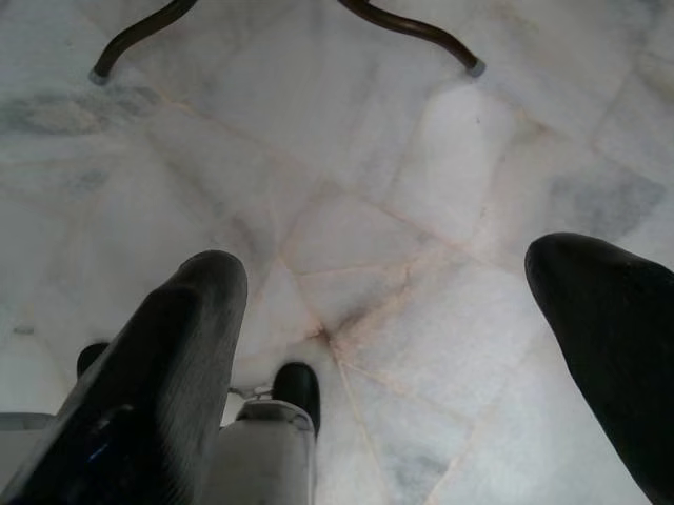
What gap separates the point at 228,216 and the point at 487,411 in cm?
48.6

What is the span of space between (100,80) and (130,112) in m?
0.08

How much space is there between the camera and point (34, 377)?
628 millimetres

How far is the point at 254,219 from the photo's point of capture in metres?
0.66

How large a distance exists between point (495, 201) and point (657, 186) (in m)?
0.26

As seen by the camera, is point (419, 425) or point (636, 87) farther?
point (636, 87)

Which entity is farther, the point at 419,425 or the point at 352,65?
the point at 352,65

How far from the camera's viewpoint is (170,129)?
68.2cm

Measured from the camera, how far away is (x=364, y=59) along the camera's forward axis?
701 millimetres

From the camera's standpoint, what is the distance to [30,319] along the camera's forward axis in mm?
639

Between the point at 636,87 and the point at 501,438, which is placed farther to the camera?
the point at 636,87

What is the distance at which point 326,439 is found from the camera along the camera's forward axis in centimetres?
61.3

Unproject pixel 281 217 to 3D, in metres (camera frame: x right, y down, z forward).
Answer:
(-0.085, -0.050, 0.660)

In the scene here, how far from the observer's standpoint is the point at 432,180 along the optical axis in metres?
0.67

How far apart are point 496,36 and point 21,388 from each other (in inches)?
36.63

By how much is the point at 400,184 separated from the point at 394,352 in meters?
0.26

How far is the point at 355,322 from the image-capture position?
636 mm

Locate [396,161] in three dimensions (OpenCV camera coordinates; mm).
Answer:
(94, -140, 674)

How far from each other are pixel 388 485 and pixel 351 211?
1.320ft

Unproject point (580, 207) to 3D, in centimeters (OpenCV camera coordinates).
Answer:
(38.4, -6.6, 66.7)

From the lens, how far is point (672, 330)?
0.06 metres
